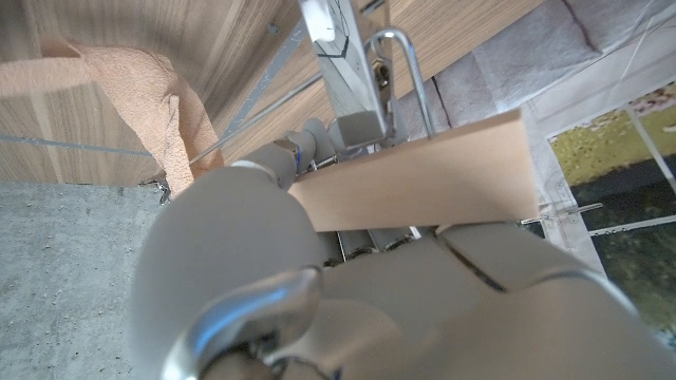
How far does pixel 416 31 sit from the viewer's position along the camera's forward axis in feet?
1.130

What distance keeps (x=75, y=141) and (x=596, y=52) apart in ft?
2.701

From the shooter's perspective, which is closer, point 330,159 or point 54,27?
point 330,159

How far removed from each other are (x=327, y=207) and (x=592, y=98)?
0.394 metres

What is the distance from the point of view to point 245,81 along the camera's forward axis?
376mm

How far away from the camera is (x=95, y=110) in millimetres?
373

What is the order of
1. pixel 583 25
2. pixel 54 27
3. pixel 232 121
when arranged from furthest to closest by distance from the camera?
pixel 232 121
pixel 583 25
pixel 54 27

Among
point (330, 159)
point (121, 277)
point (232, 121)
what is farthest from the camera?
point (121, 277)

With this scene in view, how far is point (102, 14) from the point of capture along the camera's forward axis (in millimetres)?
249

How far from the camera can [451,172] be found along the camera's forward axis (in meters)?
0.079

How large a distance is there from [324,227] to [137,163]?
629mm

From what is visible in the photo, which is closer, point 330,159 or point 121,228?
point 330,159

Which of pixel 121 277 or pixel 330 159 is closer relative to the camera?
pixel 330 159

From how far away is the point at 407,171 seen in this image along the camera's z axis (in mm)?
87

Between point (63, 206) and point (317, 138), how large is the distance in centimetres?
78.3

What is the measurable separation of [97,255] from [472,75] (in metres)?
0.915

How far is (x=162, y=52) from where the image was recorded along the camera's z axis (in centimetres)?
30.0

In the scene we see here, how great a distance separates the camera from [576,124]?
307 millimetres

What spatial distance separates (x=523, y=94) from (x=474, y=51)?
0.368 ft

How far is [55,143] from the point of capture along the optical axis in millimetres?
411

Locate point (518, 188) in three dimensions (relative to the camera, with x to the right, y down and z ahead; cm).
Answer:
(5.6, -0.2, 7.1)

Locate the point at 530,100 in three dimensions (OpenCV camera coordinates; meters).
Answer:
(0.289, -0.128, 0.343)

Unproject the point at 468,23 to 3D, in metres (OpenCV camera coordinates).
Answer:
(0.202, -0.235, 0.349)
